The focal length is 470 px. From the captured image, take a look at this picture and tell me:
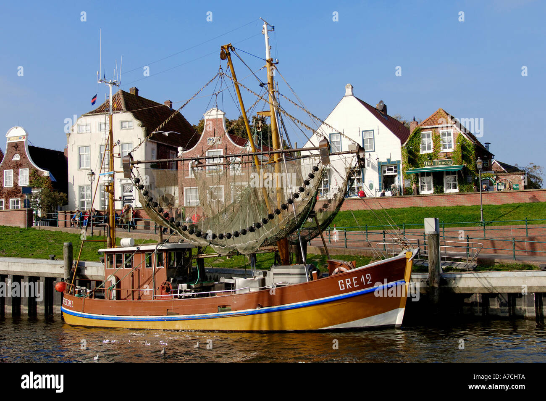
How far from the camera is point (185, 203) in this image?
19.8 meters

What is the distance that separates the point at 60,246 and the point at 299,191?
1981 centimetres

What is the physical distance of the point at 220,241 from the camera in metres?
17.6

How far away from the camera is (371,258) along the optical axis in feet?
74.1

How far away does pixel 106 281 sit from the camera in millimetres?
19656

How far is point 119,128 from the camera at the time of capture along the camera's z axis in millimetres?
41844

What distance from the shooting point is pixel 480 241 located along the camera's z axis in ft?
80.0

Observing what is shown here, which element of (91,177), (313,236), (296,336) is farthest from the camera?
(91,177)

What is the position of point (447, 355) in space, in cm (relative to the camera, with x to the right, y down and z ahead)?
(471, 417, 1270)

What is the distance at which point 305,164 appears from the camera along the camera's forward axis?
17.0 metres

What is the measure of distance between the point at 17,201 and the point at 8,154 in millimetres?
4674

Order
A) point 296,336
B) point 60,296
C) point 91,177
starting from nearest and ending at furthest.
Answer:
1. point 296,336
2. point 60,296
3. point 91,177

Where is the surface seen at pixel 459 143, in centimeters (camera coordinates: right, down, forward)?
(1466, -451, 3716)

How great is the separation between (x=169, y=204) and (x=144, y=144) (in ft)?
76.3

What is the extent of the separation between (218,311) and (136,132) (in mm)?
27949

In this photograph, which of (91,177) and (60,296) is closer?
(60,296)

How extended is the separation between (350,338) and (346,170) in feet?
19.4

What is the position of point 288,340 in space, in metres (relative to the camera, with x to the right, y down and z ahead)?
(0.49, 4.48, 15.09)

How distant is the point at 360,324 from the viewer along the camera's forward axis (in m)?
16.0

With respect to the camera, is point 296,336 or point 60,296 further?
point 60,296

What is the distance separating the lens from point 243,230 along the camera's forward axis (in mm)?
17094

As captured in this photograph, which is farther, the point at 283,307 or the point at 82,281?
the point at 82,281

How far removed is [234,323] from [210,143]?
915 inches
